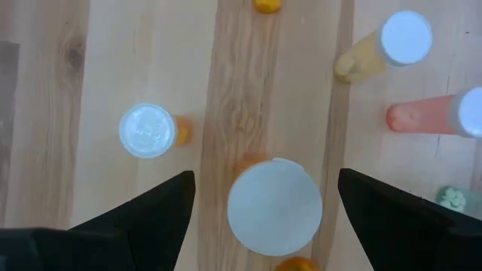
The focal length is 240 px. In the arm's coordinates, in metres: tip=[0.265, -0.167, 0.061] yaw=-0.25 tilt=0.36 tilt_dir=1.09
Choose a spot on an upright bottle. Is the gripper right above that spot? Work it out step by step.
Upright bottle: pixel (275, 205)
Going straight down, the gripper lands at: (264, 178)
Error right in the image ≈ 0.005 m
Error up in the image ≈ -0.012 m
Image right, in the arm's axes = (cos(yaw), sin(yaw)) = (cos(-0.25), sin(-0.25)) = (0.969, -0.247)
Image up, in the arm's axes = (-sin(yaw), cos(yaw)) = (0.247, 0.969)
Move = error right * image right + error up * image up = 0.005 * (0.969, -0.247) + (-0.012) * (0.247, 0.969) = (0.002, -0.013) m
New position = tip + move = (0.265, -0.167) + (0.002, -0.013) = (0.267, -0.180) m
Distance to move = sqrt(0.002^2 + (-0.013)^2) = 0.013 m
Lined up (within 0.02 m)? 0.013 < 0.02, so yes
